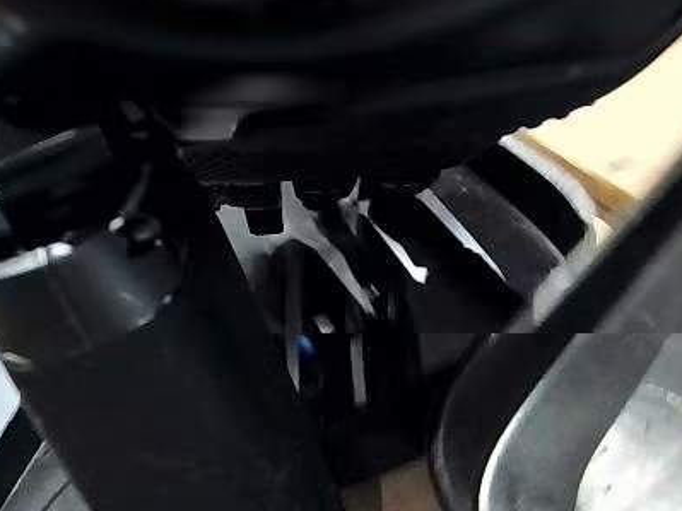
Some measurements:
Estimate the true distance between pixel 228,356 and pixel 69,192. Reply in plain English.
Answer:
The vector from pixel 228,356 to pixel 69,192 has a length of 3 centimeters.
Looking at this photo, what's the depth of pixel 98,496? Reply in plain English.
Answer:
Looking through the camera, pixel 98,496 is about 6 centimeters away.
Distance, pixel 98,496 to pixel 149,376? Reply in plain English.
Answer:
The real-world distance between pixel 98,496 and pixel 149,376 is approximately 2 centimeters.
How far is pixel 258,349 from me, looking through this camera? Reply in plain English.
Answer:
Pixel 258,349 lies at roughly 7 centimeters from the camera.
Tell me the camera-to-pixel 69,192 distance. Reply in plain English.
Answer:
The camera sees pixel 69,192 at a depth of 6 centimeters.
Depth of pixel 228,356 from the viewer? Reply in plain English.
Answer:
Relative to the camera, pixel 228,356 sits at a depth of 7 centimeters.
